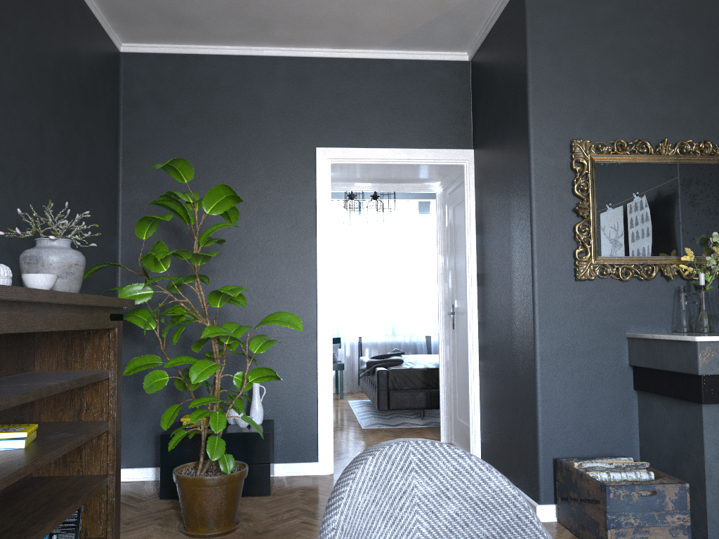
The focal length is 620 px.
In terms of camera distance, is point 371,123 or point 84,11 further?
point 371,123

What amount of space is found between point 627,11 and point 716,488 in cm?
254

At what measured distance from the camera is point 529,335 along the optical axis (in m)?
3.40

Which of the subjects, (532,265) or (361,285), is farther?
(361,285)

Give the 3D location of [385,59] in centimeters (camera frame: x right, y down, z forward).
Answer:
(19, -160, 452)

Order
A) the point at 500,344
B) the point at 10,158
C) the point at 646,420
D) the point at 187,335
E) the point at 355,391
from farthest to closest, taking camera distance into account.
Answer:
the point at 355,391 → the point at 187,335 → the point at 500,344 → the point at 646,420 → the point at 10,158

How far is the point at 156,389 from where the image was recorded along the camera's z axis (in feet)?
10.5

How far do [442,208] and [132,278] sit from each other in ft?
8.61

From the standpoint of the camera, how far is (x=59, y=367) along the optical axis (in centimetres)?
285

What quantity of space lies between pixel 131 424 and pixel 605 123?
352cm

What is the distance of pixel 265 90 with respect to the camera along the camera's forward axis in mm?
4431

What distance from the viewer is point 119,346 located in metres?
2.86

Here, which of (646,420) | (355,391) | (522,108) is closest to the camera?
(646,420)

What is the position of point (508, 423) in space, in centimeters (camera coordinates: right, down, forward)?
(90, 87, 376)

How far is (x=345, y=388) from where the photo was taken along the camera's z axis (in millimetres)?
8825

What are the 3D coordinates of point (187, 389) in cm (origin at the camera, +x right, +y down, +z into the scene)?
(-99, 63, 357)

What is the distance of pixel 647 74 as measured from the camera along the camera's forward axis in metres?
3.47

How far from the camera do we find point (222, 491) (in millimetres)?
3064

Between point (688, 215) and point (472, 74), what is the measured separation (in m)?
1.87

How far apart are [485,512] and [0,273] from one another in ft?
5.81

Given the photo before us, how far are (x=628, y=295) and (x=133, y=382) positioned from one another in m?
3.18

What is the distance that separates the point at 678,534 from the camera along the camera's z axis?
107 inches
